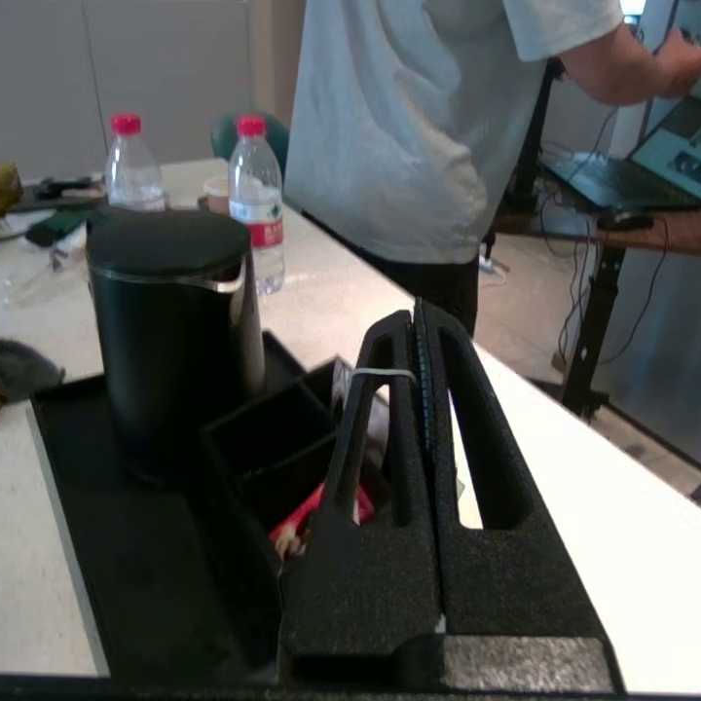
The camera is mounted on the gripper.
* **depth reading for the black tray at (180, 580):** 42.5 centimeters
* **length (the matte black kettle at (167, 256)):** 18.3 centimeters
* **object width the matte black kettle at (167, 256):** 11.7 centimeters
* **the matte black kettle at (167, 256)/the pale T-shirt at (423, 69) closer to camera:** the matte black kettle
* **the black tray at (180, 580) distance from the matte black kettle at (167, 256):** 22.1 centimeters
